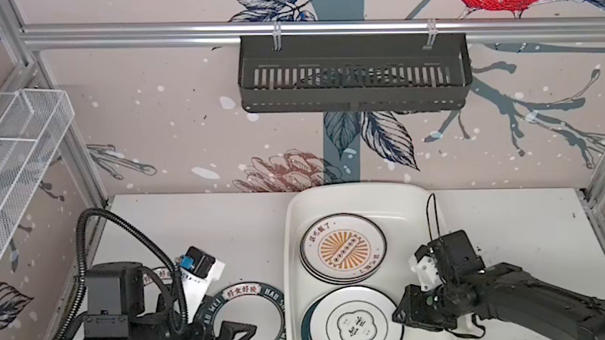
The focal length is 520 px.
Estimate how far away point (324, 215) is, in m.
1.15
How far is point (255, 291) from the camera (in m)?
1.05
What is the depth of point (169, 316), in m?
0.67
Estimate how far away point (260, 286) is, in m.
1.06
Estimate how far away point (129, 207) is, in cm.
124.8
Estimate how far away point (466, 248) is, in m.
0.80
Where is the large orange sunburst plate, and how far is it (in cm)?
(337, 249), 110.5 cm
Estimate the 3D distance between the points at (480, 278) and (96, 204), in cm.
93.8
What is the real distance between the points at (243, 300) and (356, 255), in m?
0.25
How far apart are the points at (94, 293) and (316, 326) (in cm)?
48.3
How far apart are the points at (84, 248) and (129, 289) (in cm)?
6.9
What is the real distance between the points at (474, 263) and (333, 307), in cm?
31.9
